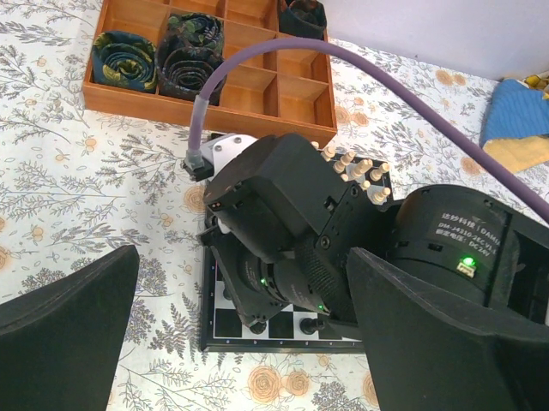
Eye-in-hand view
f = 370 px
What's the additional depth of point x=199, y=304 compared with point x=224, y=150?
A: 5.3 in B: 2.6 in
A
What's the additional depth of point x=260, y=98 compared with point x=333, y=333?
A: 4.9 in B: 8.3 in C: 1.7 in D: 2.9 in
A
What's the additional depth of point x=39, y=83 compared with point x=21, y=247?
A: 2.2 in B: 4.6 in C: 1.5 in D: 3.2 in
D
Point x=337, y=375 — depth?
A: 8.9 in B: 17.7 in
B
